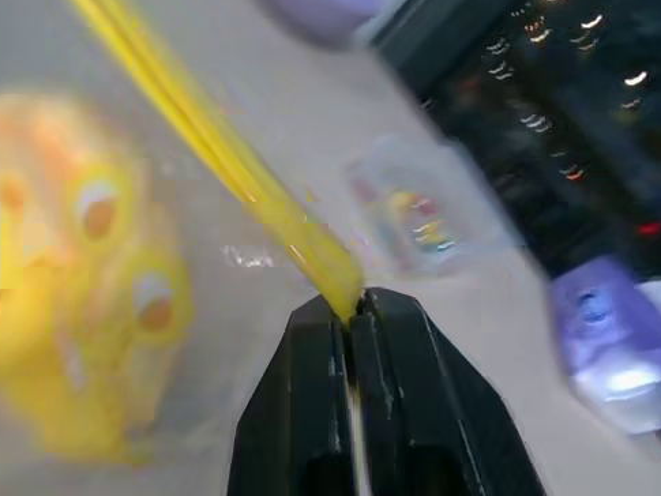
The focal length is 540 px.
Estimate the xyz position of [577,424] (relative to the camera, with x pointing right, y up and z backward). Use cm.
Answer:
(19.0, -13.7, -41.9)

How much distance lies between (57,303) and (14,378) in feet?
0.10

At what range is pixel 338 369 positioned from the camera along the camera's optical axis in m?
0.07

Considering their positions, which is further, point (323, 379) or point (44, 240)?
point (44, 240)

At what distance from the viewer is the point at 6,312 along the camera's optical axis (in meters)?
0.13

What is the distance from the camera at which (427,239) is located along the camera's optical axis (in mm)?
390

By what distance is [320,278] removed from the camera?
0.09m

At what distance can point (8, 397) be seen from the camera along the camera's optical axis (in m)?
0.15

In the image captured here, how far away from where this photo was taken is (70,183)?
5.00 inches

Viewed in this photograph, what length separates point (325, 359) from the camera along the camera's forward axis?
7.3 centimetres

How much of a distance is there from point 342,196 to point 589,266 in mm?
244

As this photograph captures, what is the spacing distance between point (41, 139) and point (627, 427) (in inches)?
18.10

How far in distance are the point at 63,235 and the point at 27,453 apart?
0.07 metres

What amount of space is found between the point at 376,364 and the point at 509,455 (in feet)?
0.06

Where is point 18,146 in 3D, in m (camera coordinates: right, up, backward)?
(-0.077, 0.025, -0.129)

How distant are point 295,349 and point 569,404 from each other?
1.355 feet

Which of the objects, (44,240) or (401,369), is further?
(44,240)

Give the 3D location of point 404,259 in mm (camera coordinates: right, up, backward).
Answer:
(48, -8, -355)

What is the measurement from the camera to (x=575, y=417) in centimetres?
42.3

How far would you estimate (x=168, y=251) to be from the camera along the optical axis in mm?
134

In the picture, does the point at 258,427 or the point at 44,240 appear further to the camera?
the point at 44,240
